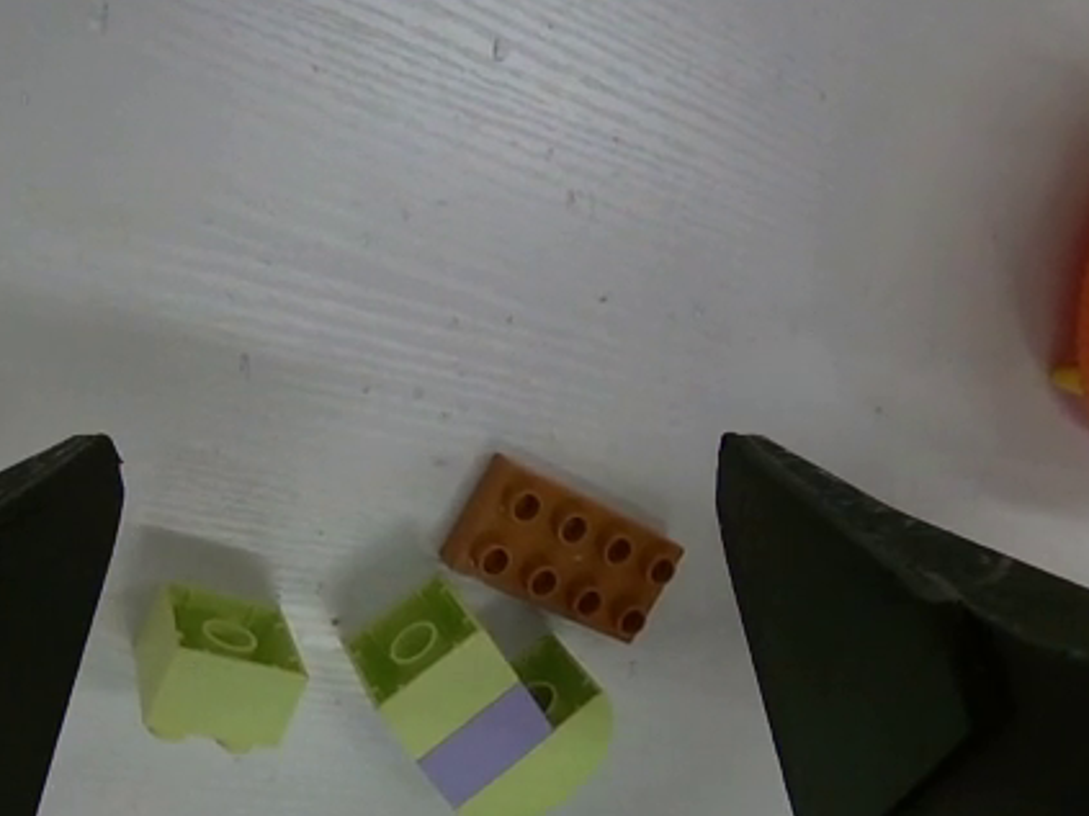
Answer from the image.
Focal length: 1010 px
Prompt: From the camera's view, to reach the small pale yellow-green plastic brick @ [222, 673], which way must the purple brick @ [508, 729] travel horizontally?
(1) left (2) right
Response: 1

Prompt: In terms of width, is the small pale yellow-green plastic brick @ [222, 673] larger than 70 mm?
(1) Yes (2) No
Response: 2

